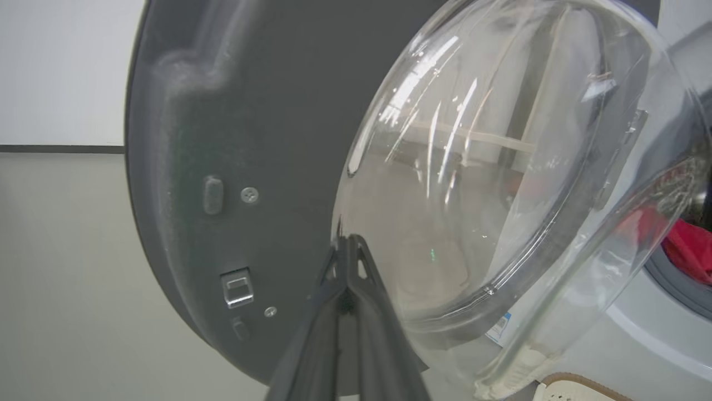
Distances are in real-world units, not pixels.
Query: Pixel (586, 368) is how far from pixel (623, 367)?
Result: about 56 mm
Query: Say whether pixel (643, 299) sits closer to the lens than pixel (586, 368) does. Return a boolean.
Result: true
Query: Pixel (575, 366) is how far from the camera?
Result: about 437 mm
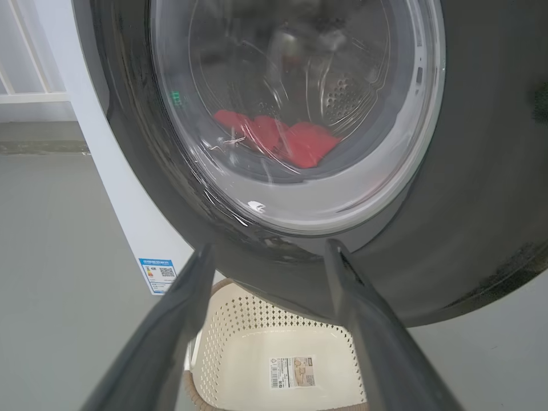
Query: Pixel (543, 360) is how far from pixel (429, 344)?
Result: about 199 mm
Query: Pixel (429, 344) is how far from the camera?
Result: about 510 mm
